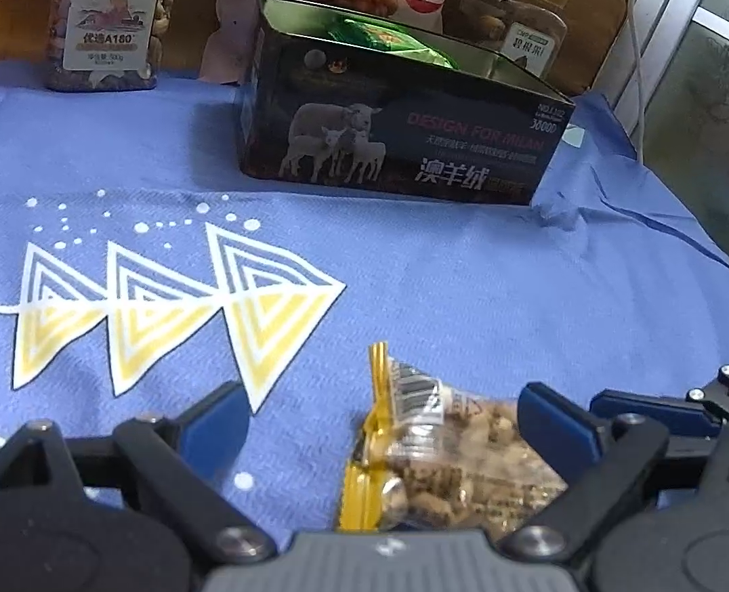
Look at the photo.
camera-to-spot at <194, 488> distance: 73mm
measured depth of the spot at <483, 376>: 204mm
d(the spot at <242, 168>, the spot at <385, 474>): 195mm
nearer the camera, the spot at <186, 194> or the spot at <4, 288>: the spot at <4, 288>
depth reading for the spot at <242, 168>: 271mm
the spot at <385, 474> observed depth: 137mm
the spot at <117, 133> camera range: 263mm
